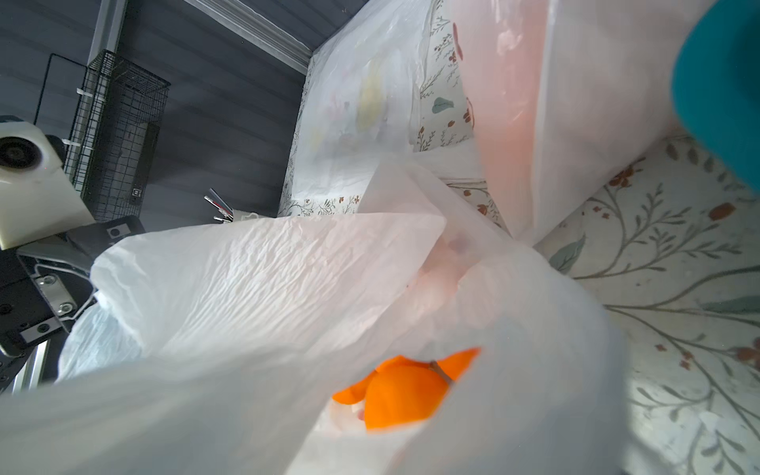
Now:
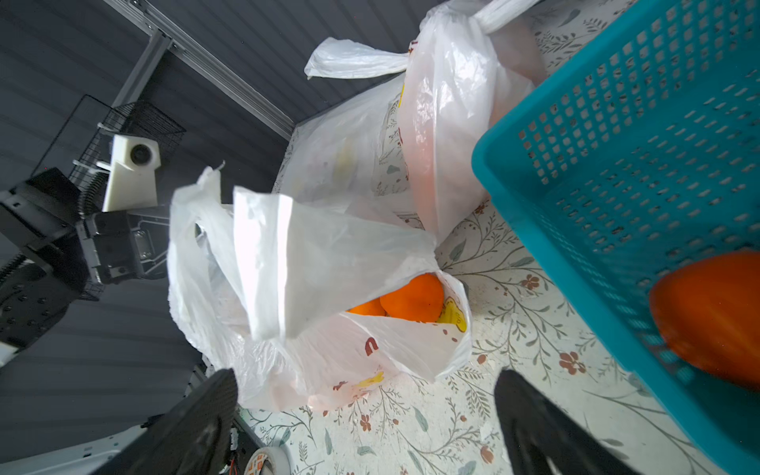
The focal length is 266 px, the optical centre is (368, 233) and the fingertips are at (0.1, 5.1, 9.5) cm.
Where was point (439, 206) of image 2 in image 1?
[541, 181]
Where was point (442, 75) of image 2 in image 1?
out of view
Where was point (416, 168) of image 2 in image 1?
[493, 112]
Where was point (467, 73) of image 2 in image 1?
out of view
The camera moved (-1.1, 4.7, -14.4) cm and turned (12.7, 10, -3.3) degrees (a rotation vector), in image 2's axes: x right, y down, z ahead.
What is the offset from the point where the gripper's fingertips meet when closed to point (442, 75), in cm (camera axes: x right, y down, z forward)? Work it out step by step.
In image 1: out of view, so can't triangulate
Depth: about 25.9 cm
Right of the camera: about 7.2 cm
Down from the camera: about -14.3 cm
Offset = (right, down, depth) - fingertips = (7.2, -14.3, 25.9) - (0.1, 5.1, 9.5) = (7.1, -19.4, 16.4) cm
Between the fingers? no
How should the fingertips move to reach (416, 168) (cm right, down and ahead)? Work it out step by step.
In image 1: (493, 112)
Lens distortion: small
Corrected for the turn = (493, 112) rotated by (-12.7, -10, 3.3) degrees = (438, 188)
Disparity in x = 438 - 416 = 22 px
Pixels from centre = 438 - 368 = 70 px
Depth = (focal length * move right - pixels from centre * move ahead) / disparity = (266 * (-1.1) - 70 * (-14.4)) / 22 = (-292.6 - (-1008)) / 22 = 715.4 / 22 = 32.5 cm
Right of the camera: about 5.8 cm
Down from the camera: about -7.4 cm
Offset = (right, down, depth) - fingertips = (5.8, -7.4, 32.5) - (0.1, 5.1, 9.5) = (5.7, -12.5, 23.0) cm
Between the fingers? no
